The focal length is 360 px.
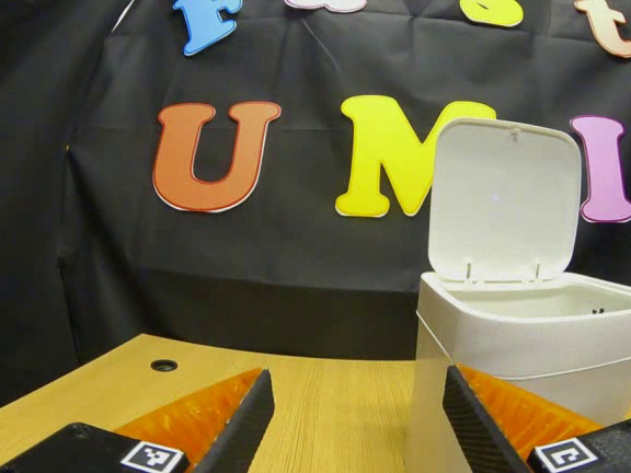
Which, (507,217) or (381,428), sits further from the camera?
(381,428)

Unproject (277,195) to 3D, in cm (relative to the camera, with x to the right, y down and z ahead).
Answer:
(-8.2, -9.8, 73.8)

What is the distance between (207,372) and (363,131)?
629 millimetres

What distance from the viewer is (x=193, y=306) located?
758mm

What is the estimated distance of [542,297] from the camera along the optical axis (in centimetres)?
32.1

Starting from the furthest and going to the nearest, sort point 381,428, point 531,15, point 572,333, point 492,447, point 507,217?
point 531,15 > point 381,428 > point 507,217 > point 572,333 > point 492,447

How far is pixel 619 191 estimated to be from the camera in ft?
1.950

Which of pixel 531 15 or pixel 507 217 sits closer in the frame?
pixel 507 217

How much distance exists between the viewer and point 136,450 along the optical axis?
0.227 ft

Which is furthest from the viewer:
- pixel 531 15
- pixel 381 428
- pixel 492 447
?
pixel 531 15

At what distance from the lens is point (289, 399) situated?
0.502 m

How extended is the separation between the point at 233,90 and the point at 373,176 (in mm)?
399

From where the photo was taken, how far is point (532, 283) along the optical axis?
0.334 metres

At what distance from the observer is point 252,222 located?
743mm

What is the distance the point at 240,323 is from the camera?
0.751 meters

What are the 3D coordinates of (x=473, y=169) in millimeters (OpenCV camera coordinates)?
(163, -80, 330)

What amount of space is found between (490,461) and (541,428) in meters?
0.021

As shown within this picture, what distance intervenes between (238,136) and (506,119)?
614mm

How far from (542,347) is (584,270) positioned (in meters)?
0.717

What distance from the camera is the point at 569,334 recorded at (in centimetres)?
15.1

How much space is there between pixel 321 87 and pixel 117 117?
0.524 meters

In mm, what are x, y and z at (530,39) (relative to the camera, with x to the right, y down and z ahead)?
(550, -598, 657)

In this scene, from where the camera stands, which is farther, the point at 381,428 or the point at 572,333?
the point at 381,428
